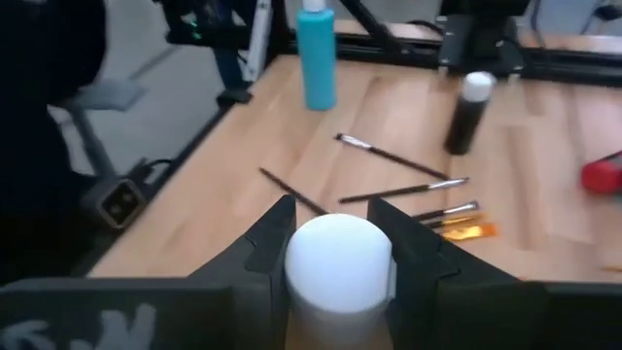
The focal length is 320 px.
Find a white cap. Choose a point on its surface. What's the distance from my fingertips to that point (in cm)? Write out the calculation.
Where the fingertips would meet: at (339, 230), depth ≈ 10.9 cm
White cap: at (478, 84), depth ≈ 33.0 cm
Ahead = object depth − fingertip depth = 33.0 − 10.9 = 22.1 cm
Right of the fingertips ≈ 16.9 cm
Down from the fingertips ≈ -11.6 cm
Straight-line distance = √(ahead² + right² + down²) = √(22.1² + 16.9² + (-11.6)²) = 30.1 cm
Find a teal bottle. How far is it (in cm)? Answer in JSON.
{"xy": [316, 16], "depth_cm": 38.7}
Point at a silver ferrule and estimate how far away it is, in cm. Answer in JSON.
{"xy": [448, 184], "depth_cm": 35.9}
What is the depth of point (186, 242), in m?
0.336
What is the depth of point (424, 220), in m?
0.331
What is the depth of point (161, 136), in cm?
171.5
